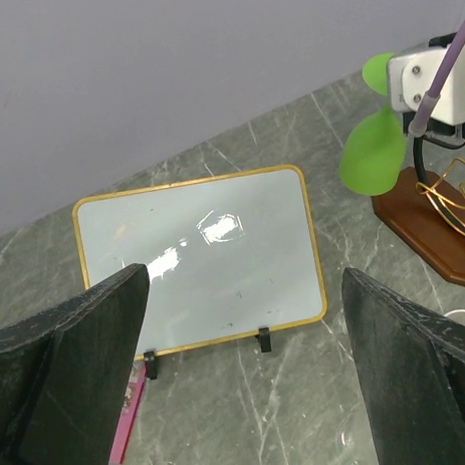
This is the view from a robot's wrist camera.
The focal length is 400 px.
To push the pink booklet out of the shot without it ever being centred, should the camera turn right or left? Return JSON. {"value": "right"}
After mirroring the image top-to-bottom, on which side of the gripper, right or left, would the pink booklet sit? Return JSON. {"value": "left"}
